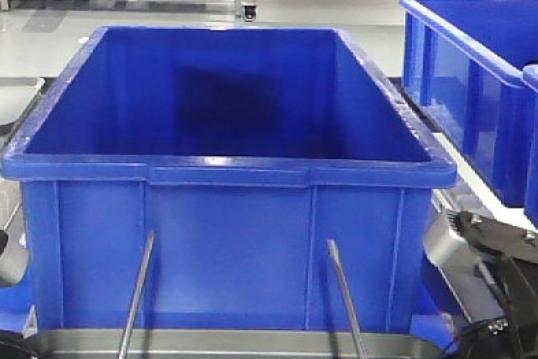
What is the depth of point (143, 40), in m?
0.960
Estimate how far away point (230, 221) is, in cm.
54.3
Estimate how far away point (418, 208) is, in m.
0.537
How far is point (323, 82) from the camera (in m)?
0.963
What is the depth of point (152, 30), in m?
0.957
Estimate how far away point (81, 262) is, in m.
0.554
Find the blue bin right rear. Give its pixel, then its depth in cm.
(464, 70), 92.8 cm
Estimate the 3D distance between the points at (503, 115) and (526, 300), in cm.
52.6
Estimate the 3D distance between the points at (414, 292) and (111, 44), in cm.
54.7
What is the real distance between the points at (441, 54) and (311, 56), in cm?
21.2
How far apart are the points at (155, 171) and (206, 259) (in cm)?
9.6
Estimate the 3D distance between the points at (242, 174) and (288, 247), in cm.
8.5
